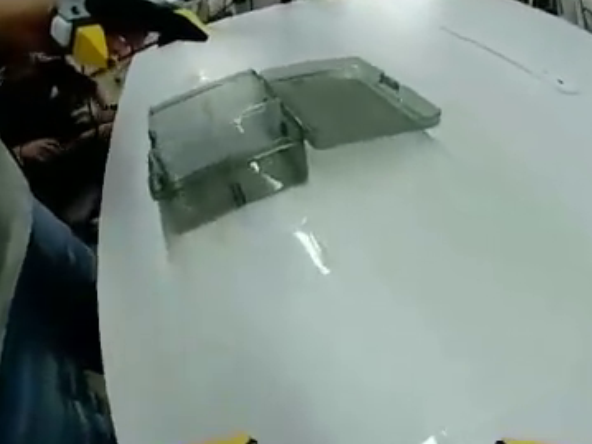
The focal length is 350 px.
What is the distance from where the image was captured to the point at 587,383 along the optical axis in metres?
0.13

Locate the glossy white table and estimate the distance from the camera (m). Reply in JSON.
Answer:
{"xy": [502, 250], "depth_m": 0.200}

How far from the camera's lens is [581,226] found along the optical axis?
0.661 feet

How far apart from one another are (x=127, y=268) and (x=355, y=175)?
0.633 feet

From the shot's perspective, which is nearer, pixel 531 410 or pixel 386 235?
pixel 531 410

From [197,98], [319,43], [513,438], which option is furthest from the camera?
[319,43]

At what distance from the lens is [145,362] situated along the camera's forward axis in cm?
19.4

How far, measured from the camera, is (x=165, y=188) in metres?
0.23

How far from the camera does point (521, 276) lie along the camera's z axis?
0.604 feet

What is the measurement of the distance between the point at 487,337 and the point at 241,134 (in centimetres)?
28.4

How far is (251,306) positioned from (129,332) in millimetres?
91

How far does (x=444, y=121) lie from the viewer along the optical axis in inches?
12.29

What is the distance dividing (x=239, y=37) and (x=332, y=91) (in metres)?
0.41

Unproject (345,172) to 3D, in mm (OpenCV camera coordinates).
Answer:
(38, -40, 275)

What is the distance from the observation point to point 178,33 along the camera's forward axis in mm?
281

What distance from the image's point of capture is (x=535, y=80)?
381 mm

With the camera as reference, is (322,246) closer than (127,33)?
Yes

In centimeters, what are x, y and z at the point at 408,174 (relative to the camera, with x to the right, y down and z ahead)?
(8.6, -3.9, 26.3)
